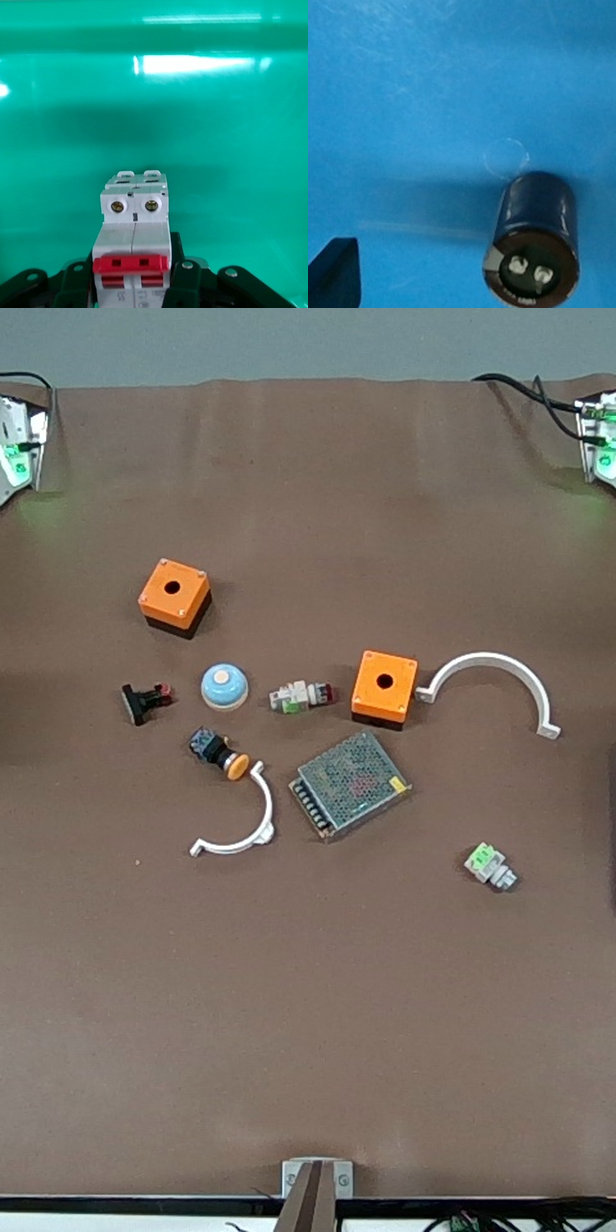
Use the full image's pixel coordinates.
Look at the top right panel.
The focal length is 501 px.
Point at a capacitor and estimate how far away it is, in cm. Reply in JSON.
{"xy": [536, 231], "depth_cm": 15.4}
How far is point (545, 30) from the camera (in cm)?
17.6
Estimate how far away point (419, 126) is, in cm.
18.8
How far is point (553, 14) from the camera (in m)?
0.175
